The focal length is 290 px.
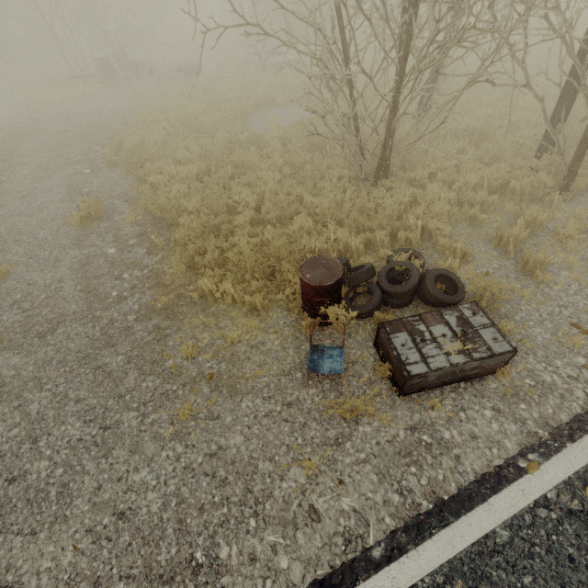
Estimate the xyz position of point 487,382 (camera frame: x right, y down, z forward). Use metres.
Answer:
(2.27, 1.04, 3.45)

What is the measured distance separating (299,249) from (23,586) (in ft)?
16.8

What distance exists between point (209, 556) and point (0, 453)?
286cm

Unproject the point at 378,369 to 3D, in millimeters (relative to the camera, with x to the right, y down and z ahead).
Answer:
(1083, 966, 3746)

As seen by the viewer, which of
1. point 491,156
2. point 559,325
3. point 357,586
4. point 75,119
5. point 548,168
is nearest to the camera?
point 357,586

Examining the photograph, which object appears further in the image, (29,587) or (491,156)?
(491,156)

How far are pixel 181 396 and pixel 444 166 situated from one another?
24.3 feet

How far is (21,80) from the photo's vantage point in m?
20.5

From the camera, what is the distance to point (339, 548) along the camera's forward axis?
2615 mm

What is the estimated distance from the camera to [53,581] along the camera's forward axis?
2.66 meters

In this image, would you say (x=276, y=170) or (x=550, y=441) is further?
(x=276, y=170)

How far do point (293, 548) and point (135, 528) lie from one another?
5.12ft

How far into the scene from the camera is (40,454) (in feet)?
11.2

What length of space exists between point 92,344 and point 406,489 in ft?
15.6

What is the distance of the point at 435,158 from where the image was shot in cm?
721

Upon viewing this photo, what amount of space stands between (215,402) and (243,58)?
2043 centimetres

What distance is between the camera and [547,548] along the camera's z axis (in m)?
2.41

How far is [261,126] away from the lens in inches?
425

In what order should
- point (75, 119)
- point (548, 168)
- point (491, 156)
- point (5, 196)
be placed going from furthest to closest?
point (75, 119) → point (5, 196) → point (491, 156) → point (548, 168)

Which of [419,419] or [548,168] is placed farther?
[548,168]

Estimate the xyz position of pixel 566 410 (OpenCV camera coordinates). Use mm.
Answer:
(2984, 1273, 3221)

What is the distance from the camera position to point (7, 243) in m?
6.88

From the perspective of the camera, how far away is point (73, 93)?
1554cm
